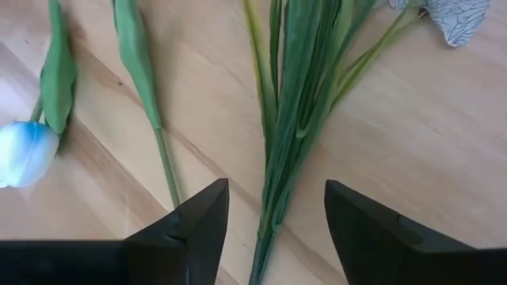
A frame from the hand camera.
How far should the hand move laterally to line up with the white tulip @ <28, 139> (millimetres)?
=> Left by 159 millimetres
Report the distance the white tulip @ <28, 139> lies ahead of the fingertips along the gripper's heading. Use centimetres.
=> 6.0 centimetres
